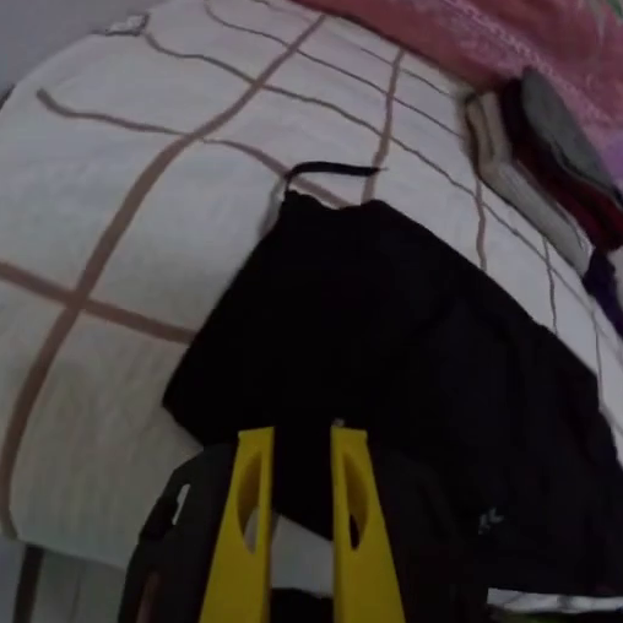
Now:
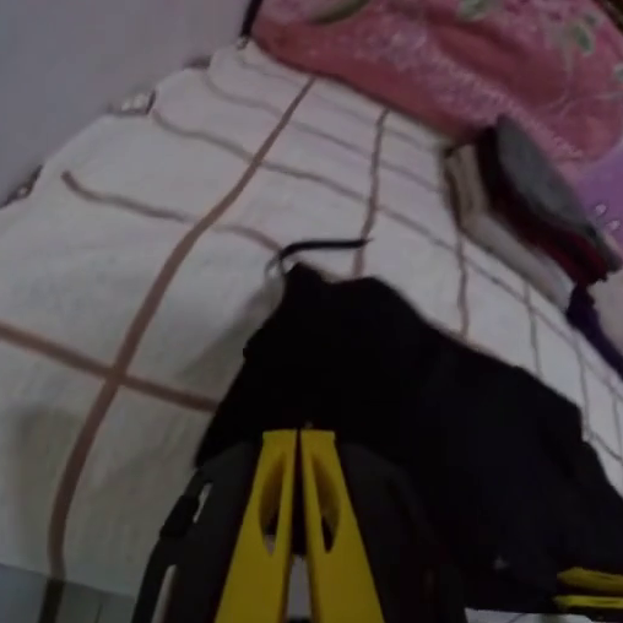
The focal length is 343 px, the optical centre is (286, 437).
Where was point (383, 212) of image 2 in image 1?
[397, 145]
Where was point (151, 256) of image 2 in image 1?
[127, 168]
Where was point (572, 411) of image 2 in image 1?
[590, 379]
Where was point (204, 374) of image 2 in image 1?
[180, 300]
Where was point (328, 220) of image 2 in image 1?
[336, 145]
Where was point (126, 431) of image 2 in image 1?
[85, 364]
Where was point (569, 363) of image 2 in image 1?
[586, 330]
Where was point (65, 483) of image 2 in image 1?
[13, 426]
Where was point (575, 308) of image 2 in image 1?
[593, 275]
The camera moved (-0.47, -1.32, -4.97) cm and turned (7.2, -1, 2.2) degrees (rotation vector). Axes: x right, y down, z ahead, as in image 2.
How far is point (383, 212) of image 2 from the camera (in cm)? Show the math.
In image 1: (397, 145)
Lens distortion: too large to triangulate
Estimated depth ≈ 45.9 cm
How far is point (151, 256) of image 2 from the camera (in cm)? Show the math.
In image 1: (127, 168)
Lens distortion: too large to triangulate
Estimated depth ≈ 29.0 cm
